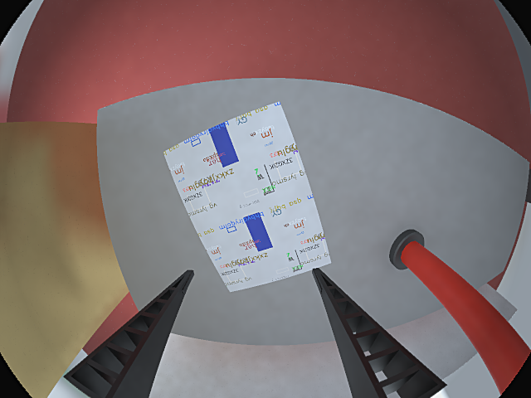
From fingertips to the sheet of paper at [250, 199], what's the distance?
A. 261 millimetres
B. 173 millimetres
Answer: B
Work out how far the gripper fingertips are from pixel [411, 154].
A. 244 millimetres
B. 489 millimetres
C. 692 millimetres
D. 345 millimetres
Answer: D
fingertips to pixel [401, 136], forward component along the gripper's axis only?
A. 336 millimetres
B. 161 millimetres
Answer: B
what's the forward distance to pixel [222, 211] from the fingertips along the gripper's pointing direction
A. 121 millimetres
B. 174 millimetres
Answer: B
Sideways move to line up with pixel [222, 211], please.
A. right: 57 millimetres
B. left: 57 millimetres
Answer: B
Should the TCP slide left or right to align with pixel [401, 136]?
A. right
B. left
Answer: A
